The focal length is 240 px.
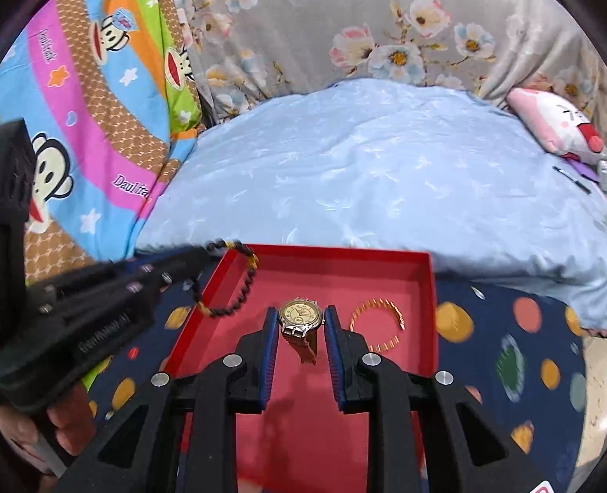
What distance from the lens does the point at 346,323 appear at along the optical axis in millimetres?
246

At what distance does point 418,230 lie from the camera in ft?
0.900

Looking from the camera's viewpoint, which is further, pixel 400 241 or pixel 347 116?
pixel 347 116

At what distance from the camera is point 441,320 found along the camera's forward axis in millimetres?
221

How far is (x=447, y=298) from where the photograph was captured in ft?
0.780

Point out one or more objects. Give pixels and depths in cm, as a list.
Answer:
- watch (301,314): 12.5 cm
- red box (431,289): 20.3 cm

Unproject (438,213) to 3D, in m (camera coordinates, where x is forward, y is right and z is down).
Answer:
(0.288, 0.182, -0.046)

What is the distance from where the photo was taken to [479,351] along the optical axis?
18.4cm

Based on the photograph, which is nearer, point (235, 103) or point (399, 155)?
point (399, 155)

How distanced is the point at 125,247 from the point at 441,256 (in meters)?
0.527

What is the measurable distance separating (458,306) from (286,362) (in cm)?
20.2

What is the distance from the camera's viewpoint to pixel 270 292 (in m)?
0.297

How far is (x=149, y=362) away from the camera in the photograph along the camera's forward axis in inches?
9.81

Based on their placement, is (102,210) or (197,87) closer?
(102,210)

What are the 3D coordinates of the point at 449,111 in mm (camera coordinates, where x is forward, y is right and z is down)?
(585, 471, -442)

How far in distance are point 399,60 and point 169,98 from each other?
0.849 m

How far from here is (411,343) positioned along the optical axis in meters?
0.213

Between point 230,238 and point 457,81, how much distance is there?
3.235 feet
